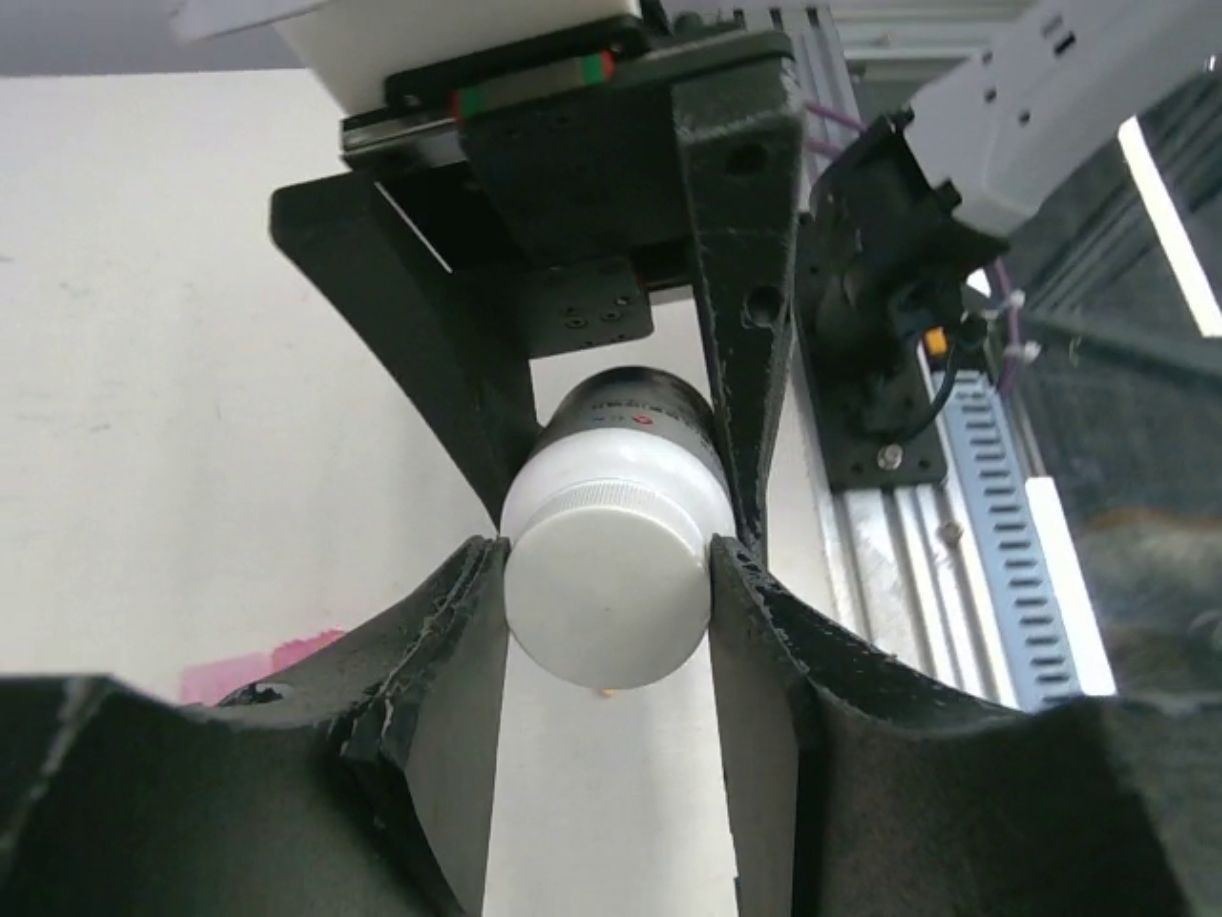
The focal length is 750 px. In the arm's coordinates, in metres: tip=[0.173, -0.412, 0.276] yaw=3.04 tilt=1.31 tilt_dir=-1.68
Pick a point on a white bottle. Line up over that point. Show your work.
White bottle: pixel (617, 505)
Where the gripper would land: (612, 556)
Gap right in the picture ~ 0.002 m
Gap up in the picture ~ 0.004 m
Picture right, in the arm's axes = (cos(yaw), sin(yaw)) = (cos(3.04), sin(3.04)) = (-0.995, 0.101)
Picture up, in the arm's axes = (-sin(yaw), cos(yaw)) = (-0.101, -0.995)
Move = gap right * picture right + gap up * picture up = 0.002 * (-0.995, 0.101) + 0.004 * (-0.101, -0.995) = (-0.002, -0.004) m
Target = tip + move = (0.173, -0.412) + (-0.002, -0.004) = (0.171, -0.416) m
Length of the move = sqrt((-0.002)**2 + (-0.004)**2) = 0.004 m
Already lined up (within 0.02 m)? 0.004 < 0.02, so yes
